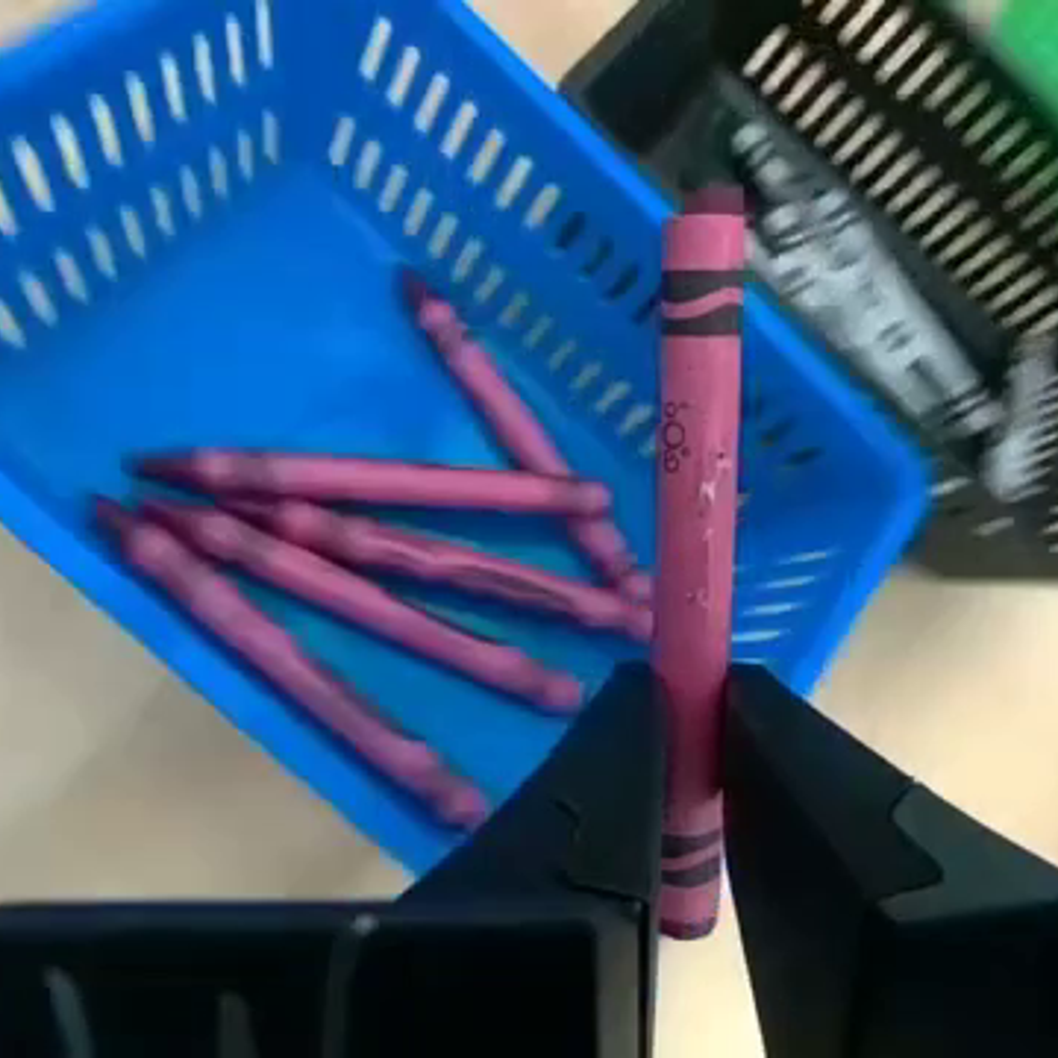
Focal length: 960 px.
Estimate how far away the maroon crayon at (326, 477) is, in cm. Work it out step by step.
Actual size ≈ 9.1 cm
Edges: (133, 464), (608, 497)
Apparent size = sqrt((608 - 133)^2 + (497 - 464)^2) = 476 px
Distance = focal length * actual size / apparent size = 960 * 9.1 / 476 = 18.4 cm
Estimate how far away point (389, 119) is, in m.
0.188
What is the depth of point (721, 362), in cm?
9.7
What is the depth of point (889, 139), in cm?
25.4
